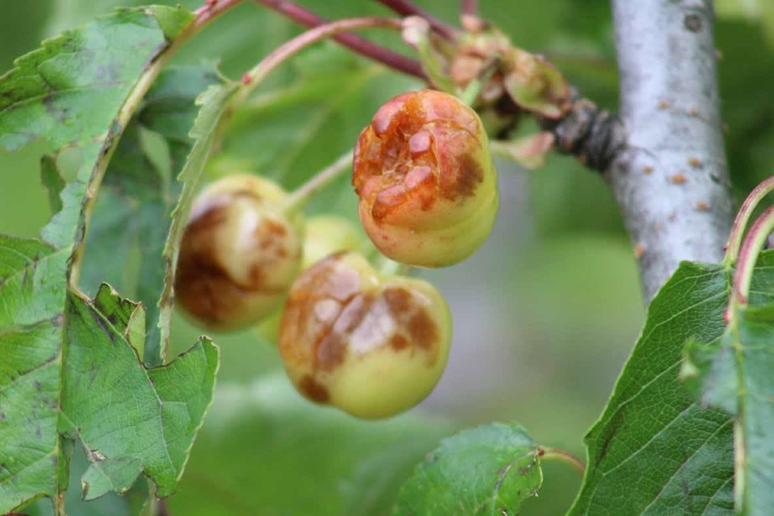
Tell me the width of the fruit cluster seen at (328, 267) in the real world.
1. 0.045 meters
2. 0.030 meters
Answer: 2
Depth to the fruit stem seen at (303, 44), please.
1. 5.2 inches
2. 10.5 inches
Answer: 1
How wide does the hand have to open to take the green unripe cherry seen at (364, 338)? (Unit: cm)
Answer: 1.6 centimeters.
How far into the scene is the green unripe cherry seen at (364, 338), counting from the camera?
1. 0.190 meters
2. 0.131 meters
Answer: 2
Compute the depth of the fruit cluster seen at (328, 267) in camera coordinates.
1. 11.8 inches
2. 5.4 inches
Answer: 2
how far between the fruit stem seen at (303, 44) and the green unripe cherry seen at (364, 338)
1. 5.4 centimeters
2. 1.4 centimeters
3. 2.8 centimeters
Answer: 3
